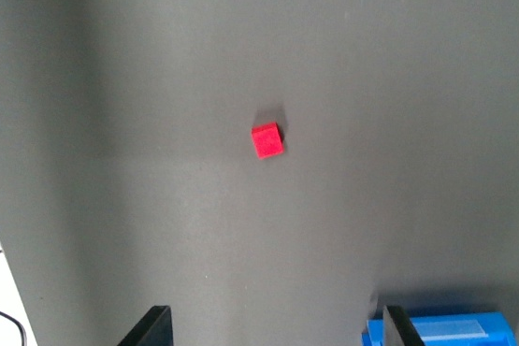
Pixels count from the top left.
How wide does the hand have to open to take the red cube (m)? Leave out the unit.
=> 0.036
